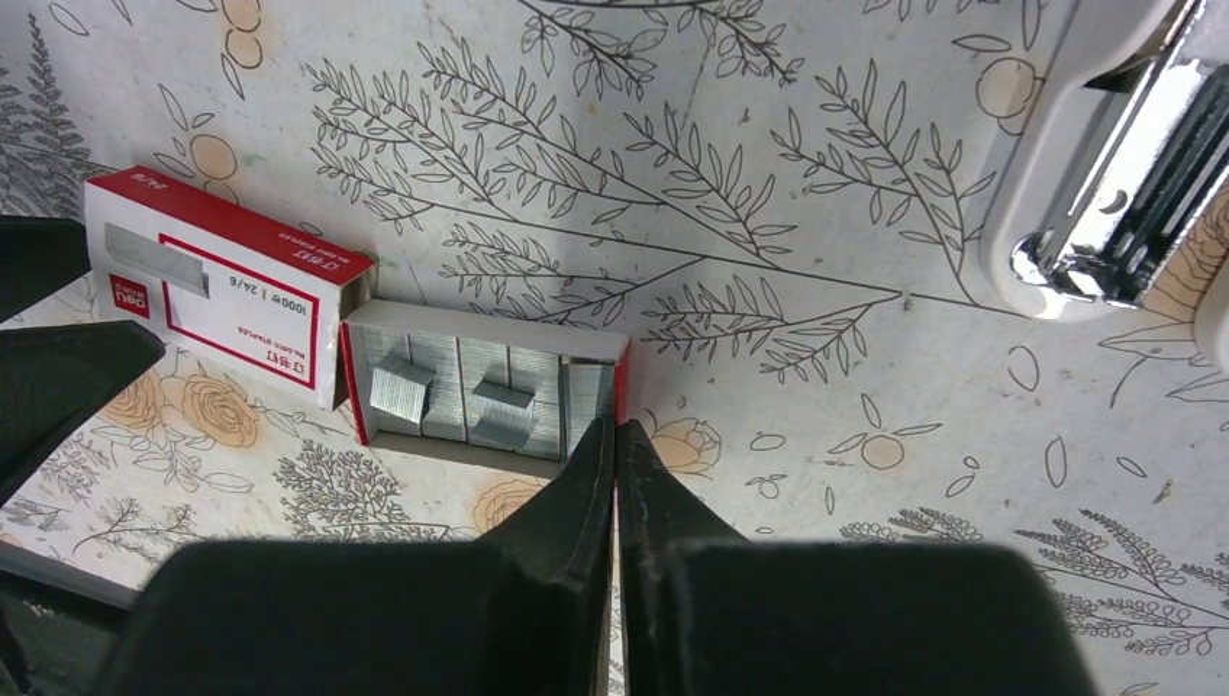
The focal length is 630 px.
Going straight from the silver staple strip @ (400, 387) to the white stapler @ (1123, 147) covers 6 inches.
